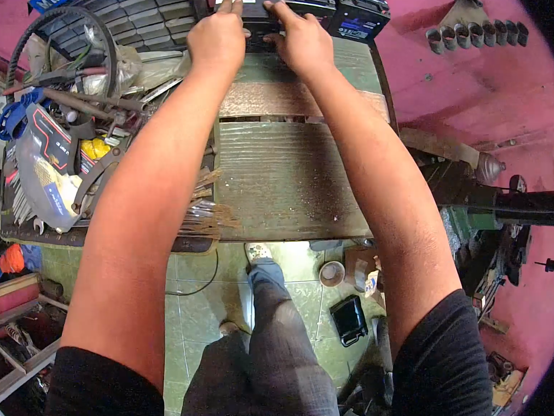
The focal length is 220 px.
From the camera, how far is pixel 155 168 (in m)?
0.176

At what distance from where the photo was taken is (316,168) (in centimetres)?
38.2

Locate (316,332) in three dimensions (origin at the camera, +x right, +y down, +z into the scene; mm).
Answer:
(255, 733, 1167)

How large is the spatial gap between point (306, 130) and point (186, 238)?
0.893 feet

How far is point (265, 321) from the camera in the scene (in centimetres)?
64.8

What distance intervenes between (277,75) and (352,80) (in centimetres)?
15.7

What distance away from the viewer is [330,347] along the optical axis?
1.179 m

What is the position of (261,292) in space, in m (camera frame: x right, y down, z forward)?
(-0.056, 0.340, 0.851)

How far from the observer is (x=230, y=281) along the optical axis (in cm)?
110.5

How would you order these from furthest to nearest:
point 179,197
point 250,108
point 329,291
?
point 329,291, point 250,108, point 179,197

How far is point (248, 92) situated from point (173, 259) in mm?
961

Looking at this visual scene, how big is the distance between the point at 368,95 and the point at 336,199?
9.30 inches

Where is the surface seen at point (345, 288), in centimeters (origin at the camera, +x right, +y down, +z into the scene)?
(40.2, 45.7, 117.9)

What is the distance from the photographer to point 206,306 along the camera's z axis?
1.085 m

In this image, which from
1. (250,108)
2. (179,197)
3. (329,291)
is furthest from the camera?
(329,291)

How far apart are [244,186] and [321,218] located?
5.57 inches

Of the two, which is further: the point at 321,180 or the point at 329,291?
the point at 329,291

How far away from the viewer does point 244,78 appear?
1.164ft

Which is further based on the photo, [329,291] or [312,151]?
[329,291]

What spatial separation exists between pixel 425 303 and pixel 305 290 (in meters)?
1.072

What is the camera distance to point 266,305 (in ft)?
2.409

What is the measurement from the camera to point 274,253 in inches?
44.75
